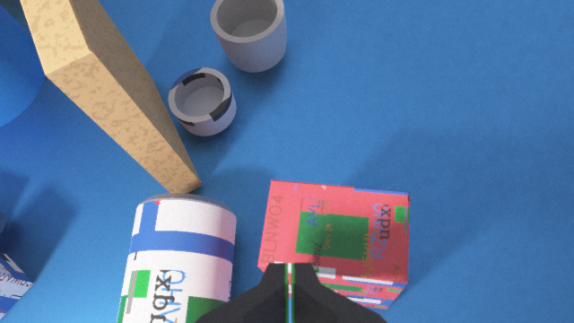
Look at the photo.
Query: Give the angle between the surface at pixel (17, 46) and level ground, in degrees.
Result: 90
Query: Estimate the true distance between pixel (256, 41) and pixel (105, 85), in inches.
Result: 4.8
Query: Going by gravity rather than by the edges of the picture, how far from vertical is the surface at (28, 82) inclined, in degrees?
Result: 0
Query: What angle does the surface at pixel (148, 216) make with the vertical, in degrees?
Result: 65
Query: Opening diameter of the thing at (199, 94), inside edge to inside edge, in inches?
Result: 1.3
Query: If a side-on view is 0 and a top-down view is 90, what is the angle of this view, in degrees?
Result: 65
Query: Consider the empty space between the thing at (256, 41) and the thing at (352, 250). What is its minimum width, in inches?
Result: 4.5
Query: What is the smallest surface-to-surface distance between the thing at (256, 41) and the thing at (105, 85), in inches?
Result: 2.0
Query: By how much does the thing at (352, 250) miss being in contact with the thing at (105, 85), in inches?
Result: 2.6
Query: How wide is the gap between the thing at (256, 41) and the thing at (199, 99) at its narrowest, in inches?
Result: 0.6
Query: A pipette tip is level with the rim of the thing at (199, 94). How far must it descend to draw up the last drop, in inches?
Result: 0.6
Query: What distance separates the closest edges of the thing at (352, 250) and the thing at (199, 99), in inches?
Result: 3.3
